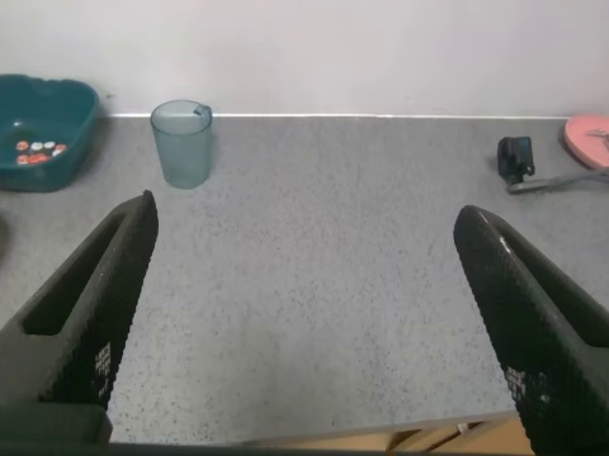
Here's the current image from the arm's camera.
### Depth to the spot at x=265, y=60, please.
69.3 cm.

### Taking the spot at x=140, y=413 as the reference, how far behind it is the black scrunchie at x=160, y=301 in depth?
Black scrunchie not found.

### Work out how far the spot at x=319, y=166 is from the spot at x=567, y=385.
64.1 cm.

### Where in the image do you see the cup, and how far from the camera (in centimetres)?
x=180, y=143, 54.8 cm

